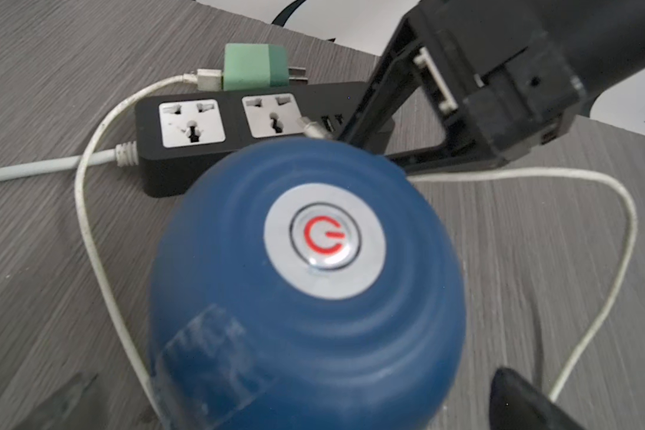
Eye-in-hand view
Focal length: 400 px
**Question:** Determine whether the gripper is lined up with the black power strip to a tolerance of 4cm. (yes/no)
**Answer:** no

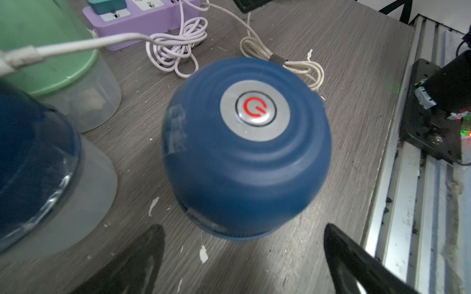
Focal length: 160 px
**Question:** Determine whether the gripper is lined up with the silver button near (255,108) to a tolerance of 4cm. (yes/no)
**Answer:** no

